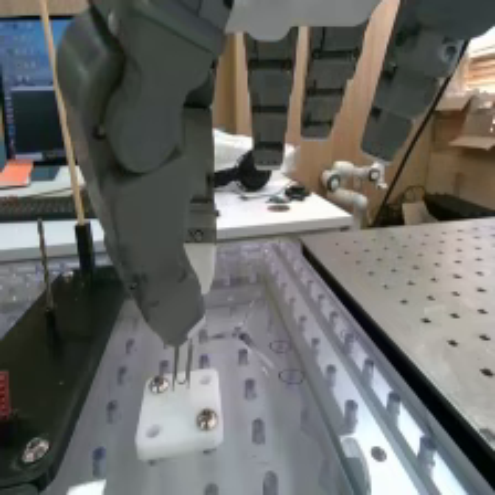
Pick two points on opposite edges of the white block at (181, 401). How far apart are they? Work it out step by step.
Real span ~ 3.9 cm
Opposite edges: (142, 401), (219, 401)
Span in pixels = 219 - 142 = 77 px
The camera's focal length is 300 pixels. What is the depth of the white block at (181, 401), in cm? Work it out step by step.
Depth = focal length * real span / span in pixels = 300 * 3.9 / 77 = 15.2 cm
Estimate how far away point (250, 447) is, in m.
0.139
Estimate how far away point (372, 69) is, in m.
2.640
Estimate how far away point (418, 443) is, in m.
0.139
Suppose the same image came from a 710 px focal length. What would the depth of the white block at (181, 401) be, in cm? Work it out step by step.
Depth = focal length * real span / span in pixels = 710 * 3.9 / 77 = 36.0 cm
